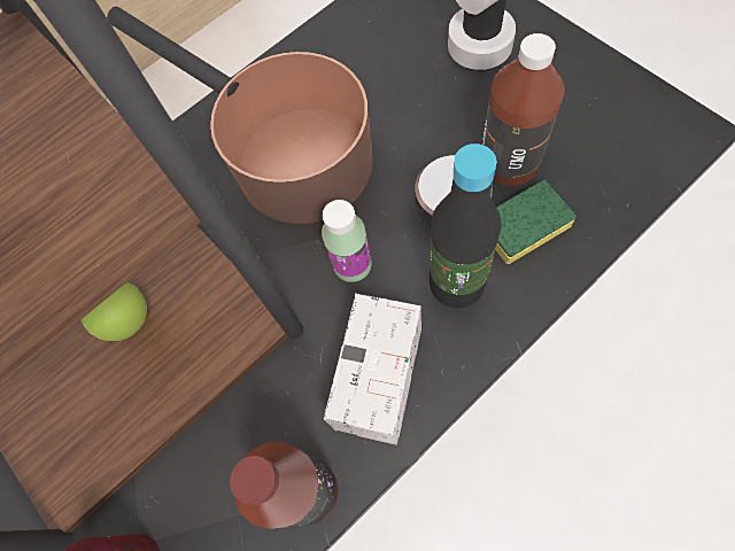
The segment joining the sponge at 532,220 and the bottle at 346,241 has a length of 20.9 cm.
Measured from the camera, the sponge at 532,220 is 61.3 cm away.
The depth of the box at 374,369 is 51.2 cm.
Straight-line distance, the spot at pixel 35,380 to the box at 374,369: 37.3 cm.
